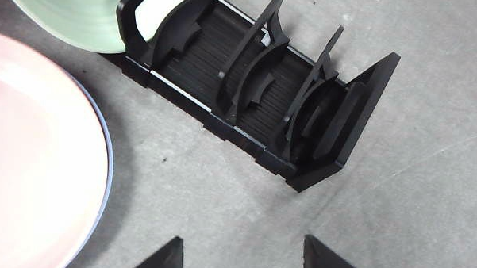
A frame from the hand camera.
**Question:** If the gripper wants to line up with the pink plate at (47, 163), which way should it move laterally?
A) right
B) left
**Answer:** B)

**Question:** In the wrist camera image, does the black rack at (230, 68) need to be moved right or left to be at the pink plate at (47, 163)?
A) right
B) left
**Answer:** B)

**Question:** To get the black rack at (230, 68) to the pink plate at (47, 163), which way does it have to go in the frame: down or up?
A) down
B) up
**Answer:** A)

